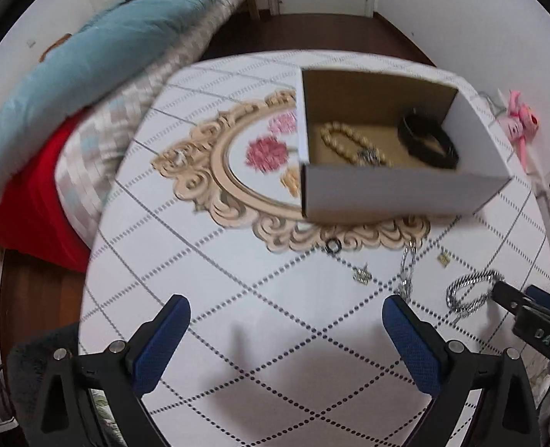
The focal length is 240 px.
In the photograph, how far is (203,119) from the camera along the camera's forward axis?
0.26 metres

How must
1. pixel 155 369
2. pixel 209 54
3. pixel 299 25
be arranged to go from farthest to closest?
pixel 299 25 → pixel 209 54 → pixel 155 369

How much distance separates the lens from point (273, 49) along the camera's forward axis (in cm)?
113.0

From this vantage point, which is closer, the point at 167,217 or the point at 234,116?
the point at 167,217

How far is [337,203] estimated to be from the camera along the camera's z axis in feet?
0.55

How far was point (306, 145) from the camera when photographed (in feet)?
0.44

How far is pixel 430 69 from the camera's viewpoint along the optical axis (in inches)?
11.15

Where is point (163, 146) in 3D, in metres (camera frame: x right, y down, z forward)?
(-0.134, -0.093, 0.250)

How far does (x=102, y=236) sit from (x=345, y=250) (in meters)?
0.25

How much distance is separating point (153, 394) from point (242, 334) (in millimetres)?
104

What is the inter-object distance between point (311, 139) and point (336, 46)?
54.32 inches

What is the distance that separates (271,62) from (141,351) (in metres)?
0.38

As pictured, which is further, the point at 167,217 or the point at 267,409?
the point at 167,217

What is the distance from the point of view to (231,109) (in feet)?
0.86

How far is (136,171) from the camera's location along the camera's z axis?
0.783 feet

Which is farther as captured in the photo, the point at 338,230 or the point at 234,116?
the point at 234,116

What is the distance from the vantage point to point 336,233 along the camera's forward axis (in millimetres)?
185

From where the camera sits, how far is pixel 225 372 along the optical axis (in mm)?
149

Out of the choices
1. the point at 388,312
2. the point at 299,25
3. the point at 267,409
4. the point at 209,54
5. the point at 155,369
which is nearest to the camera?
the point at 155,369

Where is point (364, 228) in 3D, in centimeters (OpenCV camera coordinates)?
(7.3, 0.4, 18.4)

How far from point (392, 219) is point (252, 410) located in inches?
7.56

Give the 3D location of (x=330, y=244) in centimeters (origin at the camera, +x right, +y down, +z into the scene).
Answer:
(4.4, 1.6, 18.2)

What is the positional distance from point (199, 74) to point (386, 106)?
28.8cm
